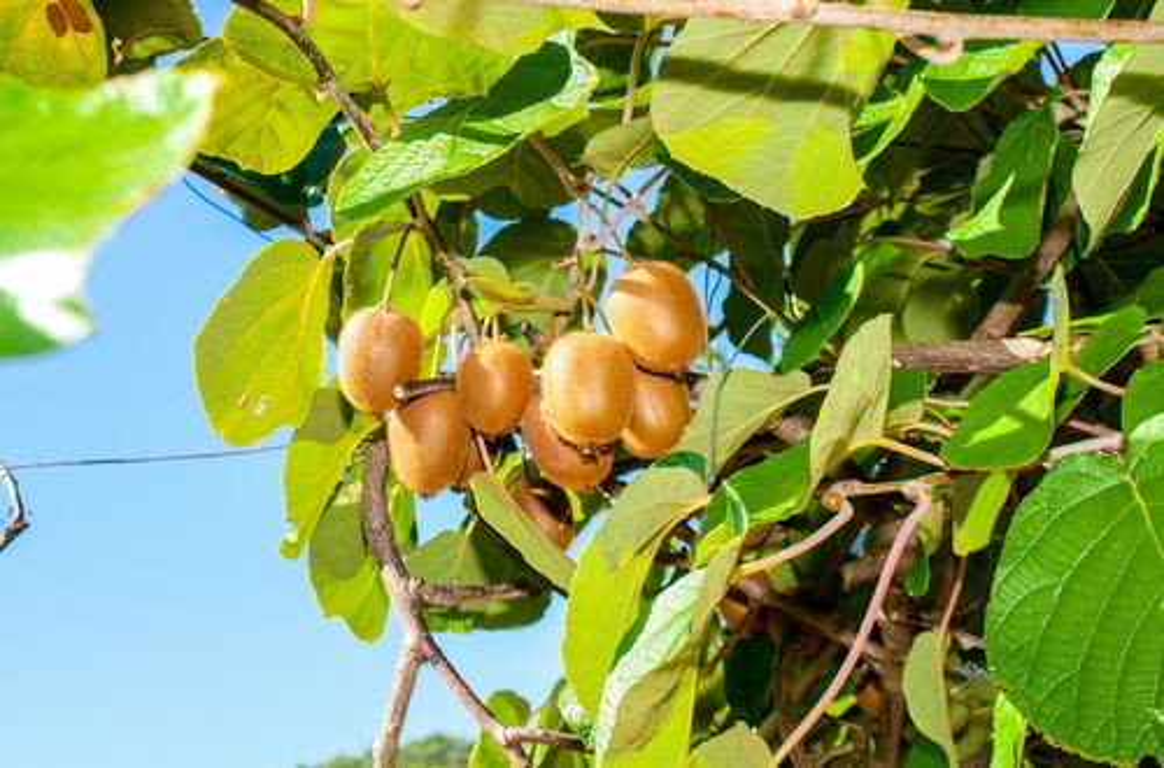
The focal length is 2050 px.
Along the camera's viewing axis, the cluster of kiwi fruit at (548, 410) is 105.3 cm out.
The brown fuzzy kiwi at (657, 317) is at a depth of 105.9 cm.
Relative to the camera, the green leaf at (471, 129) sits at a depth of 99.0 cm.
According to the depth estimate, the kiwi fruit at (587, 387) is 102.8 cm from the camera.
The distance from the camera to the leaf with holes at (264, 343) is 115.9 cm.
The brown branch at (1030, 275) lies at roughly 124.9 cm from the camera.
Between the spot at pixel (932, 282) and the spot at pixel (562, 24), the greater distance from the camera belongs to the spot at pixel (932, 282).
